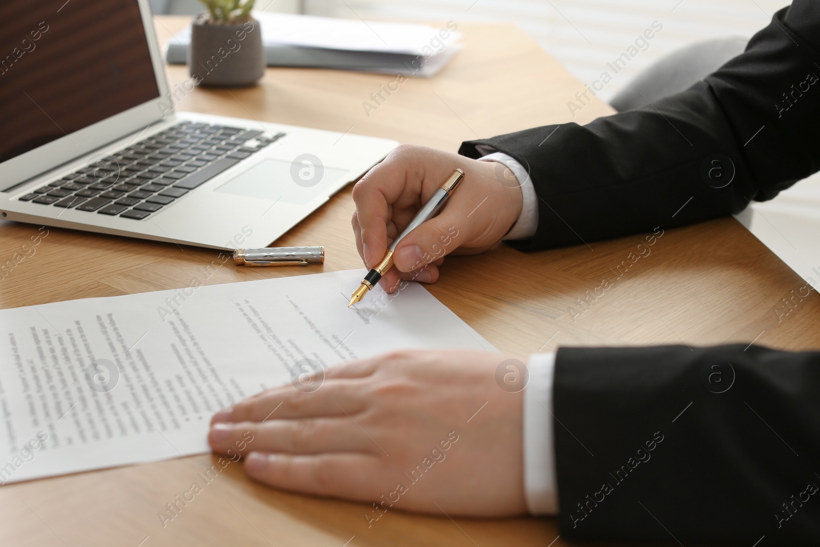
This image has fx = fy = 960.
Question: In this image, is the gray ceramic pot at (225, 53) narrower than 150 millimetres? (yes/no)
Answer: yes

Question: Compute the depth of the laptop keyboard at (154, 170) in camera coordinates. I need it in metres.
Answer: 0.733 metres

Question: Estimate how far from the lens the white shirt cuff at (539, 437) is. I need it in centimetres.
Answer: 47.4 centimetres

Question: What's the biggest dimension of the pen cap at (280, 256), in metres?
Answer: 0.060 metres

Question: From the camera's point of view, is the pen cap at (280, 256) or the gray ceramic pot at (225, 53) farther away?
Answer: the gray ceramic pot

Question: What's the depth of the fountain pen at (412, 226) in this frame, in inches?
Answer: 24.5 inches

